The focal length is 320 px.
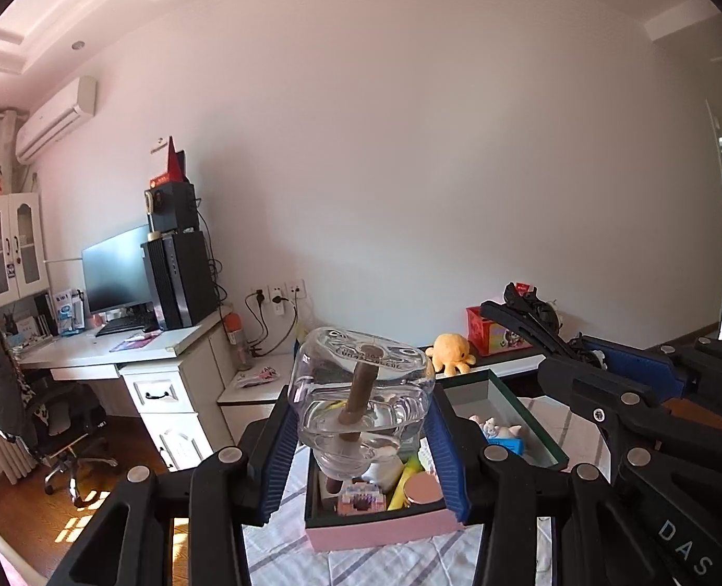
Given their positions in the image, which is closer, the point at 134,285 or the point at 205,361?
the point at 205,361

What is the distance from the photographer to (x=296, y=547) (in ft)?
0.829

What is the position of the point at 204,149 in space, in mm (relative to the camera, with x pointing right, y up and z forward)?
(-744, 699, 1303)

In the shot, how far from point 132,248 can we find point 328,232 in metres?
0.943

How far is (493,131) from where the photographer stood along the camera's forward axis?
130.8cm

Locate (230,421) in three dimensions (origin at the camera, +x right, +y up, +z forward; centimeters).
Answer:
(-53.0, -51.4, 114.8)

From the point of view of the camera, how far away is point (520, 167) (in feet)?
4.401

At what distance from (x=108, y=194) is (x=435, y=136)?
174.8cm

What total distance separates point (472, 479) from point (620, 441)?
0.049 metres

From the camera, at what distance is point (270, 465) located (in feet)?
0.241

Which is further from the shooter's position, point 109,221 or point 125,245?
point 109,221

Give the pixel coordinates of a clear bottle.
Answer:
[361, 400]

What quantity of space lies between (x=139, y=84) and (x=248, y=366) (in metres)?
1.714

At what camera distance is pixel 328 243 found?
1402 mm

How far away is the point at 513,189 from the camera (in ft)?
4.472

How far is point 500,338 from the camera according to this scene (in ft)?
4.169

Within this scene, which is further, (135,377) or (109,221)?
(109,221)

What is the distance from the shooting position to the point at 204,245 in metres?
1.292
